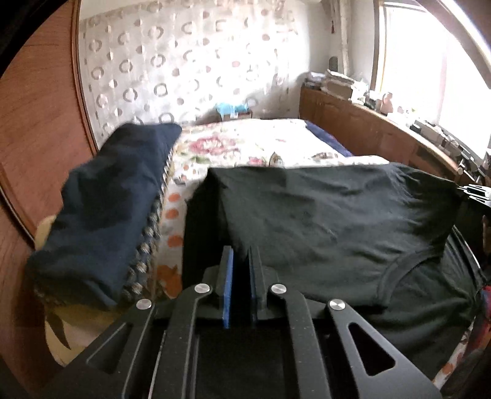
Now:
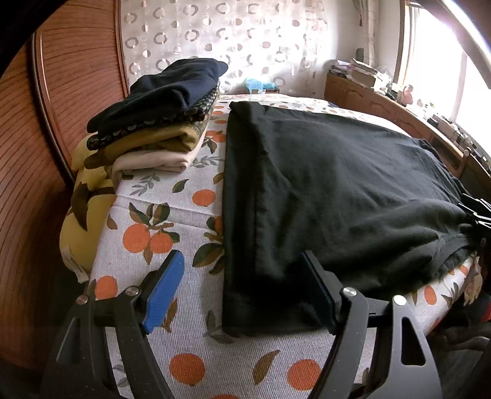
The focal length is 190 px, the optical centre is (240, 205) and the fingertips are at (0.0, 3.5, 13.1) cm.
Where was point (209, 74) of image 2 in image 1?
[144, 176]
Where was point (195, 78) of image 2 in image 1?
[122, 207]
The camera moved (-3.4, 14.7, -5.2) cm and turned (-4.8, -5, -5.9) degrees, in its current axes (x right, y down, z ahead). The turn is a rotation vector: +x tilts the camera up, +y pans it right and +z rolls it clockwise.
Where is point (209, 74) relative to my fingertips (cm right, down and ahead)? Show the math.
In image 1: (144, 176)
Lens distortion: too large to triangulate
Estimated depth ~ 23.7 cm
Right of the camera ~ -4.7 cm
Down from the camera ~ -20.2 cm
Offset = (right, down, depth) - fingertips = (-4.7, -20.2, 23.7) - (0.0, 3.5, 13.1) = (-4.7, -23.7, 10.6) cm
If I closed now, would that point be between the fingertips? no
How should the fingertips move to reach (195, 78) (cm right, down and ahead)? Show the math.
In image 1: (122, 207)
Lens distortion: too large to triangulate
Estimated depth ~ 20.6 cm
Right of the camera ~ -6.0 cm
Down from the camera ~ -16.9 cm
Offset = (right, down, depth) - fingertips = (-6.0, -16.9, 20.6) - (0.0, 3.5, 13.1) = (-6.0, -20.4, 7.5) cm
If I closed now, would that point be between the fingertips? no
